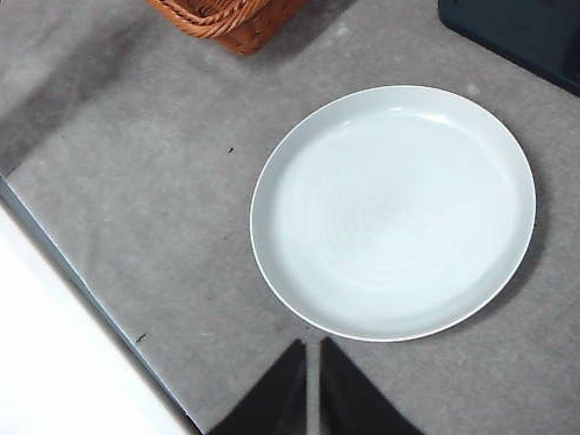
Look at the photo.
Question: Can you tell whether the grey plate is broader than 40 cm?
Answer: nope

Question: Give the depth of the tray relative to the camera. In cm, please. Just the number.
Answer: 39.0

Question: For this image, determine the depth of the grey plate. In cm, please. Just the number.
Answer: 35.5

